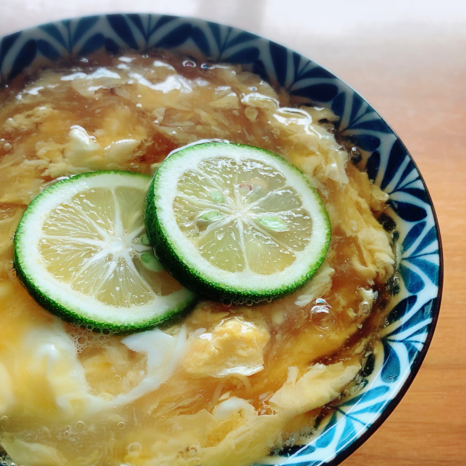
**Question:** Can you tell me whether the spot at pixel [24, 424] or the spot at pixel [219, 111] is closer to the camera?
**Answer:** That's the spot at pixel [24, 424].

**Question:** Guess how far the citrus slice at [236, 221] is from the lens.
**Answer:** I'd say 176 mm.

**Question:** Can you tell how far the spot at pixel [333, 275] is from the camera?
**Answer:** Estimated at 184 mm.

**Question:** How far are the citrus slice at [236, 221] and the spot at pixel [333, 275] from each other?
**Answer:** ~28 mm

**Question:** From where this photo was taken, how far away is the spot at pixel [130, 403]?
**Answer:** 169 mm, roughly.

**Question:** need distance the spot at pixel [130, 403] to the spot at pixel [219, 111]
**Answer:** Roughly 80 mm.

